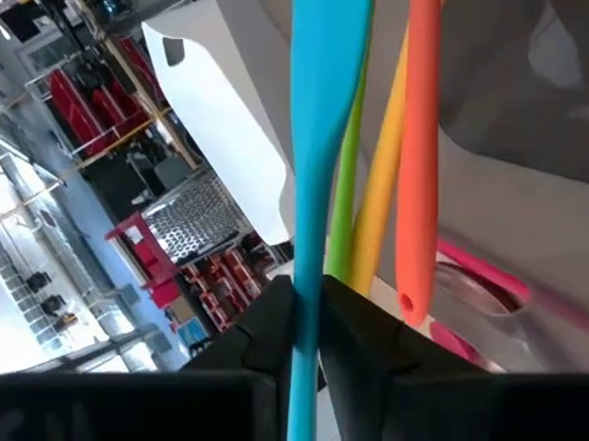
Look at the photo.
Comparing the point at (36,330) with the point at (306,153), the nearer to the camera is the point at (306,153).
From the camera's viewpoint, the closer of the point at (86,192) and the point at (541,266) is the point at (541,266).
Seen from the camera, the point at (86,227) lies at a depth of 437.1 cm.
The camera is separated from the point at (506,31) by 15.2 cm.
The camera depth at the point at (263,45) is 28.9 cm.
The 3D distance between the point at (86,192) and the point at (36,330) comes to 161.5 cm.
